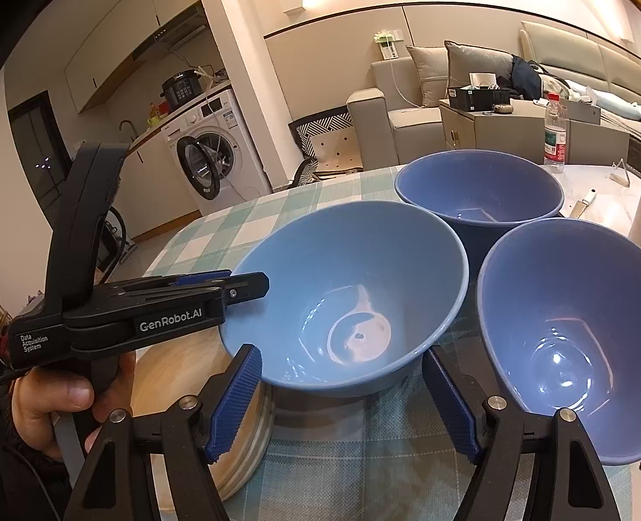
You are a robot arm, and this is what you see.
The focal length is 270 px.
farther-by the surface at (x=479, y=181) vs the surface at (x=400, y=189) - 3.5 cm.
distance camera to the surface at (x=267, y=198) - 56.0 cm.
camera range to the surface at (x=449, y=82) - 115.1 cm.
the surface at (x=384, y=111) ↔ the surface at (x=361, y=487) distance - 135.2 cm.
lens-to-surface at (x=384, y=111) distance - 112.4 cm.
